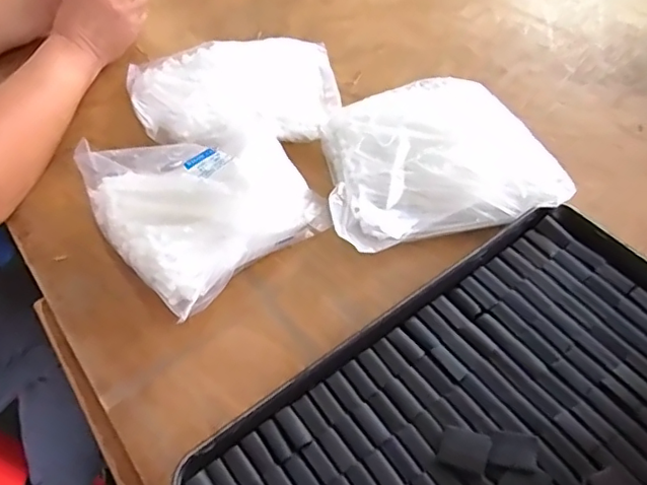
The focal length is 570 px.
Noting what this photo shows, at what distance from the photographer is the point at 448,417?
0.403 meters

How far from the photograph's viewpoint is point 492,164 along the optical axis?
1.699ft

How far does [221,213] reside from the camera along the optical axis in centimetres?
49.8

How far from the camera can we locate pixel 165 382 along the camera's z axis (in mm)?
459

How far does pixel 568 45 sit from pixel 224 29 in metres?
0.440

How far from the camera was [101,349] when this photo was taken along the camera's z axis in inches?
19.29

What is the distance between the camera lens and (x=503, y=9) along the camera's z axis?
722 mm

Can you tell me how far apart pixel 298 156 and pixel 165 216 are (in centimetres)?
14.8

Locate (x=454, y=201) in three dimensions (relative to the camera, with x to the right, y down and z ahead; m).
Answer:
(0.117, -0.037, 0.509)

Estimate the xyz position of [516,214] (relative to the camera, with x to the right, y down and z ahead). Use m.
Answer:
(0.167, -0.024, 0.491)

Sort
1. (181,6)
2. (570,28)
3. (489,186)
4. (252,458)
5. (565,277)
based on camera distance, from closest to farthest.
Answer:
(252,458), (565,277), (489,186), (570,28), (181,6)

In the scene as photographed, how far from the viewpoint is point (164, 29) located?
78.3 cm

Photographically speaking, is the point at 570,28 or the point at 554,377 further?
the point at 570,28

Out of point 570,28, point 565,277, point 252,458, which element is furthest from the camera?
point 570,28

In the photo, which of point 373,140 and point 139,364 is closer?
point 139,364

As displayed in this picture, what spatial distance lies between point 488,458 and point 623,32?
54.7 cm

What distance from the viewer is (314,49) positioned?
704 mm

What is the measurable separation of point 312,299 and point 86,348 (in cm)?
19.9

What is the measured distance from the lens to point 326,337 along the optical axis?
0.465m

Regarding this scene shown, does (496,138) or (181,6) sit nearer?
(496,138)

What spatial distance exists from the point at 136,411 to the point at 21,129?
0.336 m

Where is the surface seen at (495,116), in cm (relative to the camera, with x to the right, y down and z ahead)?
(16.7, -12.3, 55.2)

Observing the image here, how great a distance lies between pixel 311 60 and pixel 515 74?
23.6cm
